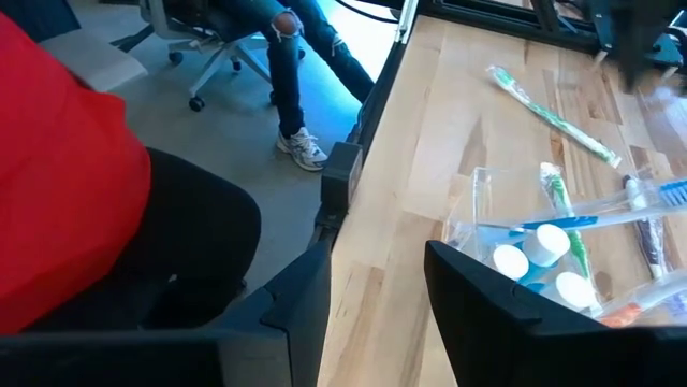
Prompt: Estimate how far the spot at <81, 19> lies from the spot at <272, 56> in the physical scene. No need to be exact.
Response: 147 centimeters

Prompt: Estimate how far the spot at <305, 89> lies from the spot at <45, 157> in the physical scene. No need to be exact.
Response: 138 centimeters

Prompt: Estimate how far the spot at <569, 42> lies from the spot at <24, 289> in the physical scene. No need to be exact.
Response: 86 centimeters

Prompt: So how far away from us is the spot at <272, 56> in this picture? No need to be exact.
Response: 120 centimeters

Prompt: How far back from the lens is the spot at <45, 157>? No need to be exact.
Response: 39 centimeters

